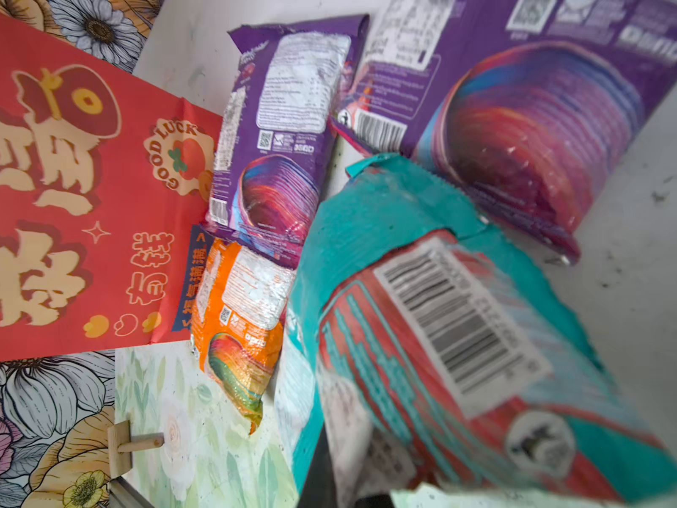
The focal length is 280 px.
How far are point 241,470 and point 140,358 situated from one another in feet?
1.01

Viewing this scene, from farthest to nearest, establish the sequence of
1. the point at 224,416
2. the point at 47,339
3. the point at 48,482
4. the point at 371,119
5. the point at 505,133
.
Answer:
the point at 48,482 > the point at 224,416 > the point at 47,339 > the point at 371,119 > the point at 505,133

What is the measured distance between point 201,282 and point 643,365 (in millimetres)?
281

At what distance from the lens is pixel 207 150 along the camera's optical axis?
0.819ft

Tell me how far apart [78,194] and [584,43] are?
0.896 ft

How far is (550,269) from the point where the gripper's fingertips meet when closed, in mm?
101

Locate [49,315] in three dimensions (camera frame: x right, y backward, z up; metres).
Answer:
(-0.203, -0.202, -0.041)

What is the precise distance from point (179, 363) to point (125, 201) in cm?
21.5

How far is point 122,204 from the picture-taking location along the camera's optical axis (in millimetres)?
214

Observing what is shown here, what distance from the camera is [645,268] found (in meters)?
0.10

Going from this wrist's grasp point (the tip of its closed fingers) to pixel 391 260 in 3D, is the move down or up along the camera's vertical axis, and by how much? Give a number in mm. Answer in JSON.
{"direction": "up", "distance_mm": 53}

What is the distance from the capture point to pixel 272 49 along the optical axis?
20.9cm

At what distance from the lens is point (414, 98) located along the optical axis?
129 millimetres

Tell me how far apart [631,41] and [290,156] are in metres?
0.16

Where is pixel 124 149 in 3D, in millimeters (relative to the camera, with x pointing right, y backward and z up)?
(-153, -211, 70)

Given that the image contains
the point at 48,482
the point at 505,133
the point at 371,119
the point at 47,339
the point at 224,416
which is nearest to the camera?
the point at 505,133

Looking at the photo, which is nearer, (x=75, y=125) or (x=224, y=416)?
(x=75, y=125)

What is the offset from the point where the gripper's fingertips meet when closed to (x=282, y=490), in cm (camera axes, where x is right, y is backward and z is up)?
(-4.3, -11.8, -11.4)

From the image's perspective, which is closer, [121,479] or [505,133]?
[505,133]

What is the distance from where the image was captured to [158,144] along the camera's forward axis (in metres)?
0.23

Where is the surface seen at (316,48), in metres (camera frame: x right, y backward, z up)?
(-0.014, -0.187, 0.121)

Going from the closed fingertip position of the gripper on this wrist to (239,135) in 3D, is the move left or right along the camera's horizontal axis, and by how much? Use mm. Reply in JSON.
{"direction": "left", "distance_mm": 72}

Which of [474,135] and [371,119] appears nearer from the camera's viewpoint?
[474,135]

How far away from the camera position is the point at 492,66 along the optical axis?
0.11 m

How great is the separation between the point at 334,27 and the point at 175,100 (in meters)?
0.14

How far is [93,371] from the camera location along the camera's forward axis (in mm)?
558

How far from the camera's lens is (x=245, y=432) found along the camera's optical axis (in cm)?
24.6
